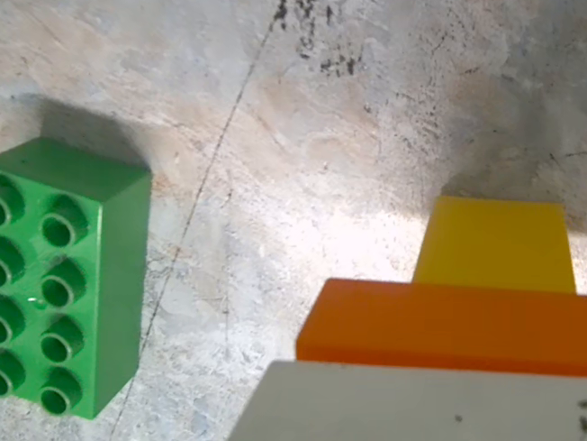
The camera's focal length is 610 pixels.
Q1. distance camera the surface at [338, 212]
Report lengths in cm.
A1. 16.1cm

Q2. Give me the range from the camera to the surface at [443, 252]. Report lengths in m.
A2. 0.126m

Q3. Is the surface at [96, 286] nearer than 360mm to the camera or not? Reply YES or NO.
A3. YES

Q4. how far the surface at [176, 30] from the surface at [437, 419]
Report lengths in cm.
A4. 11.0cm

